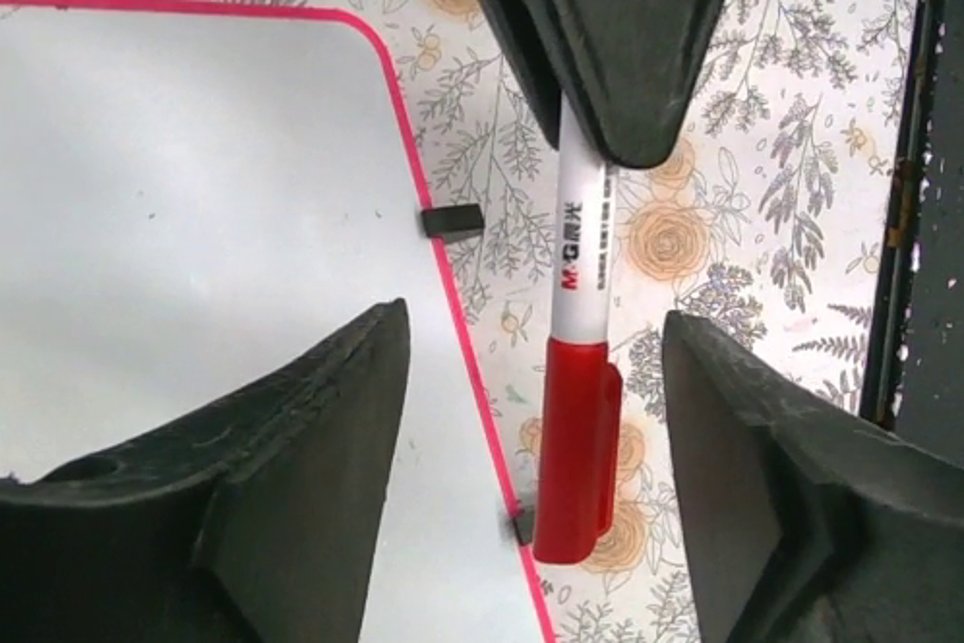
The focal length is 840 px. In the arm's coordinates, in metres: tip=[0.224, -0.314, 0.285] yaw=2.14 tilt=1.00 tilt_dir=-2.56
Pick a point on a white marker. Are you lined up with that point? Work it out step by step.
White marker: at (581, 264)
Where the gripper would land if lowered vertically: (528, 334)
Offset right in the picture ≈ 0.008 m
Offset up in the picture ≈ 0.011 m
Picture right, in the arm's axes = (cos(yaw), sin(yaw)) = (cos(2.14), sin(2.14)) = (-0.539, 0.842)
Picture up, in the arm's axes = (-sin(yaw), cos(yaw)) = (-0.842, -0.539)
Move = offset right · picture right + offset up · picture up = 0.008 · (-0.539, 0.842) + 0.011 · (-0.842, -0.539) = (-0.014, 0.001) m
Target = tip + move = (0.224, -0.314) + (-0.014, 0.001) = (0.210, -0.313) m
Distance to move = √((-0.014)² + 0.001²) = 0.014 m
Lined up (within 0.02 m)? 0.014 < 0.02, so yes
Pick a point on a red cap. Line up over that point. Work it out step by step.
Red cap: at (577, 456)
Where the gripper would land if lowered vertically: (528, 334)
Offset right in the picture ≈ 0.008 m
Offset up in the picture ≈ -0.022 m
Picture right, in the arm's axes = (cos(yaw), sin(yaw)) = (cos(2.14), sin(2.14)) = (-0.539, 0.842)
Picture up, in the arm's axes = (-sin(yaw), cos(yaw)) = (-0.842, -0.539)
Move = offset right · picture right + offset up · picture up = 0.008 · (-0.539, 0.842) + (-0.022) · (-0.842, -0.539) = (0.014, 0.019) m
Target = tip + move = (0.224, -0.314) + (0.014, 0.019) = (0.238, -0.295) m
Distance to move = √(0.014² + 0.019²) = 0.024 m
Already lined up (within 0.02 m)? 0.024 ≥ 0.02, so no
